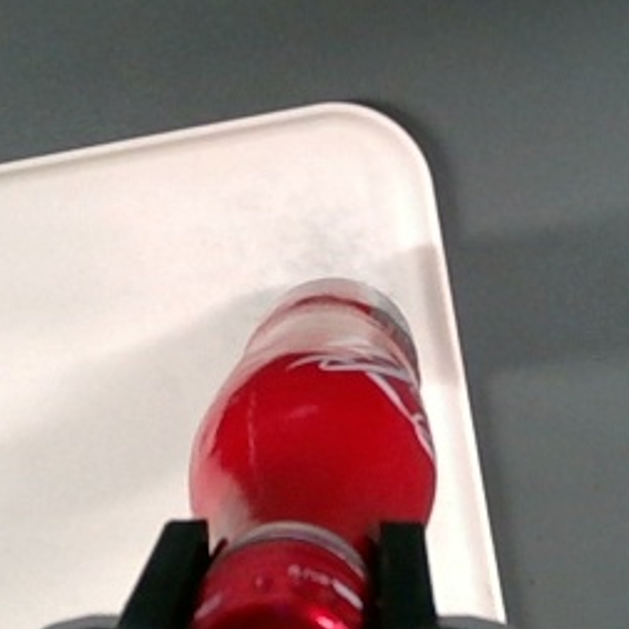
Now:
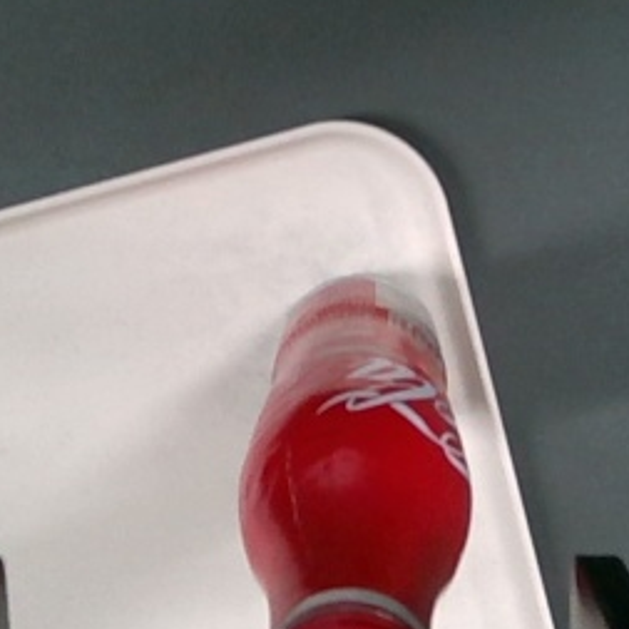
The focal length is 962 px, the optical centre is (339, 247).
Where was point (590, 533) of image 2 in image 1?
[536, 485]
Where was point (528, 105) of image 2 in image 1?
[510, 103]
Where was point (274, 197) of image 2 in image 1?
[283, 165]
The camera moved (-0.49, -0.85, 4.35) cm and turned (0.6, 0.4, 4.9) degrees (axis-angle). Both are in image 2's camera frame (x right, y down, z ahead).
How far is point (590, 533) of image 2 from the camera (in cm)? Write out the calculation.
Match in image 1: (536, 485)
Lens distortion: small
Corrected for the turn = (536, 485) rotated by (-0.6, -0.4, -4.9) degrees = (550, 478)
Disparity in y = 478 - 533 = -55 px
Pixels from centre = 478 - 247 = 231 px
Depth = (focal length * move down - pixels from centre * move ahead) / disparity = (962 * (-0.85) - 231 * 4.35) / (-55) = (-817.7 - 1004.85) / (-55) = -1822.55 / (-55) = 33.1 cm
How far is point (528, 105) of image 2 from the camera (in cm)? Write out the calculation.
Match in image 1: (510, 103)
Lens distortion: small
Corrected for the turn = (510, 103) rotated by (-0.6, -0.4, -4.9) degrees = (490, 100)
Disparity in x = 490 - 528 = -38 px
Pixels from centre = 490 - 339 = 151 px
Depth = (focal length * move right - pixels from centre * move ahead) / disparity = (962 * (-0.49) - 151 * 4.35) / (-38) = (-471.38 - 656.85) / (-38) = -1128.23 / (-38) = 29.7 cm
